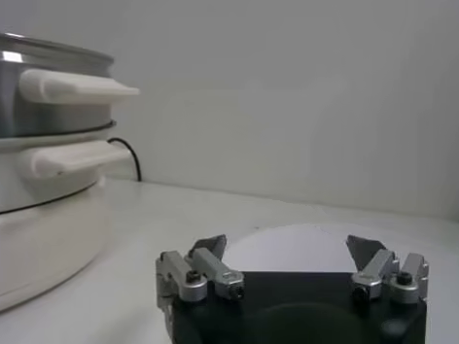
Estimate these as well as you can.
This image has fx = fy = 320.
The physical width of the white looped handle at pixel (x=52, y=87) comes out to 0.022 m.
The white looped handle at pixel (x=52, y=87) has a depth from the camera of 0.230 m.
